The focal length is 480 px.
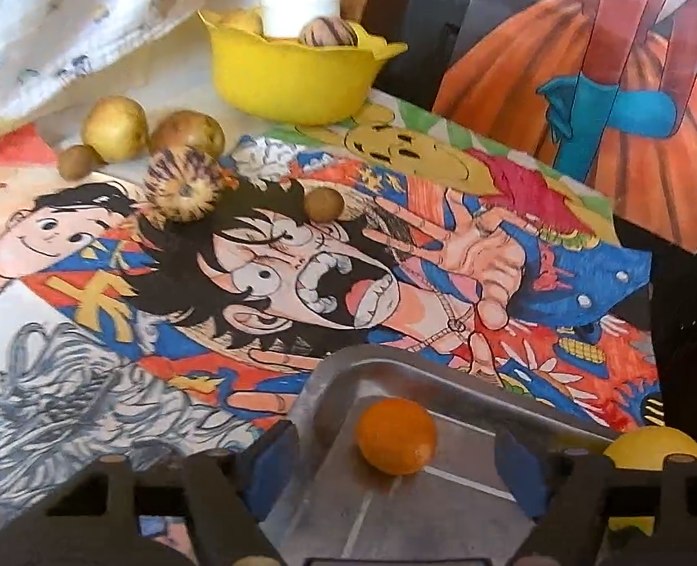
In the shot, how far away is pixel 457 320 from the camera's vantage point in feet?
0.934

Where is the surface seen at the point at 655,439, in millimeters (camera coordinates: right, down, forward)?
(130, 66, 166)

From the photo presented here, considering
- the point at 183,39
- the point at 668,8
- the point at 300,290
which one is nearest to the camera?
the point at 300,290

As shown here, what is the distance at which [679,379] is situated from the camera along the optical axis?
0.877 m

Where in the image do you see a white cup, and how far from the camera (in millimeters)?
(301, 6), 394 millimeters

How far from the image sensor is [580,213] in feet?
1.612

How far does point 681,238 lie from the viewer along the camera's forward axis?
2.512 feet

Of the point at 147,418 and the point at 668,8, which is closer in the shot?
the point at 147,418

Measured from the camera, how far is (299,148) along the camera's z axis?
15.77 inches

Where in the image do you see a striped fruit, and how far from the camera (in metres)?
(333,35), 0.382 metres

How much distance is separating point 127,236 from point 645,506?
0.964 feet

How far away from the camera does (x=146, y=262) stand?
0.866 ft

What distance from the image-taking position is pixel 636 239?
800 millimetres

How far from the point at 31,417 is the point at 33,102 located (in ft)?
0.840

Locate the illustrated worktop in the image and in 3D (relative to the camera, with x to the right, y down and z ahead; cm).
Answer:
[71, 383], at (-12.4, 4.2, 18.3)

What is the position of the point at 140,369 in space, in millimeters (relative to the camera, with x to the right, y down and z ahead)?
(-96, 38, 202)

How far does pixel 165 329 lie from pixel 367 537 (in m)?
0.138

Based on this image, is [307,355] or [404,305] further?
[404,305]

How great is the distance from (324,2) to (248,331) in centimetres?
33.1

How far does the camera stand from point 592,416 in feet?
0.791
